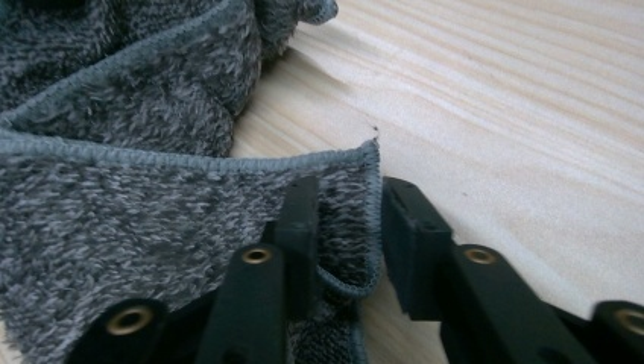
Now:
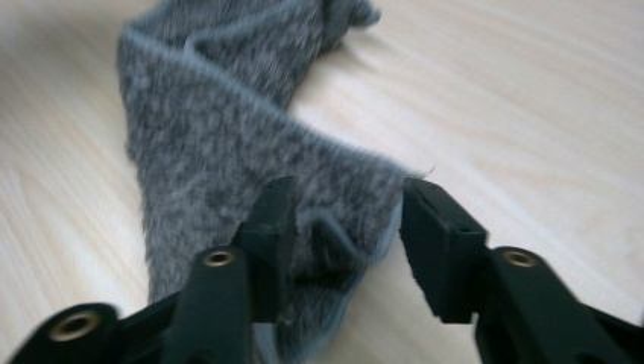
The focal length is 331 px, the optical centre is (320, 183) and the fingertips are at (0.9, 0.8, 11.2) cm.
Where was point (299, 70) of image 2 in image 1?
[238, 103]
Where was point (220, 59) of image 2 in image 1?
[119, 108]
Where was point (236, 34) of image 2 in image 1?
[133, 62]
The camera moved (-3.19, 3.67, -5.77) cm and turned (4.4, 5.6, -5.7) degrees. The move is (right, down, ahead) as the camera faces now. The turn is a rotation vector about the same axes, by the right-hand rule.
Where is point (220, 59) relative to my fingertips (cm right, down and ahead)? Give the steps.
In image 1: (119, 108)
Lens distortion: small
With the camera's turn undone = (119, 108) rotated by (-4.4, -5.6, 5.7) degrees = (84, 108)
Parallax in x = 84 - 220 = -136 px
Pixels from centre = 84 - 320 = -236 px
Depth = (focal length * move right - pixels from centre * move ahead) / parallax = (331 * (-3.19) - (-236) * (-5.77)) / (-136) = (-1055.89 - 1361.72) / (-136) = -2417.61 / (-136) = 17.8 cm
Right of the camera = (x - centre x) * depth / focal length = (220 - 320) * 17.8 / 331 = -5.4 cm
Down from the camera = (y - centre y) * depth / focal length = (59 - 183) * 17.8 / 331 = -6.7 cm
From the fingertips = (right, down, depth) - fingertips = (-5.4, -6.7, 17.8) - (0.9, 0.8, 11.2) = (-6.3, -7.5, 6.6) cm
Would the fingertips close on that exact spot? no
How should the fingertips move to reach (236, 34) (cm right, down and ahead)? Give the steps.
In image 1: (133, 62)
Lens distortion: small
With the camera's turn undone = (133, 62) rotated by (-4.4, -5.6, 5.7) degrees = (106, 64)
Parallax in x = 106 - 236 = -130 px
Pixels from centre = 106 - 320 = -214 px
Depth = (focal length * move right - pixels from centre * move ahead) / parallax = (331 * (-3.19) - (-214) * (-5.77)) / (-130) = (-1055.89 - 1234.78) / (-130) = -2290.67 / (-130) = 17.6 cm
Right of the camera = (x - centre x) * depth / focal length = (236 - 320) * 17.6 / 331 = -4.5 cm
Down from the camera = (y - centre y) * depth / focal length = (34 - 183) * 17.6 / 331 = -7.9 cm
From the fingertips = (right, down, depth) - fingertips = (-4.5, -7.9, 17.6) - (0.9, 0.8, 11.2) = (-5.4, -8.7, 6.4) cm
Would the fingertips close on that exact spot? no
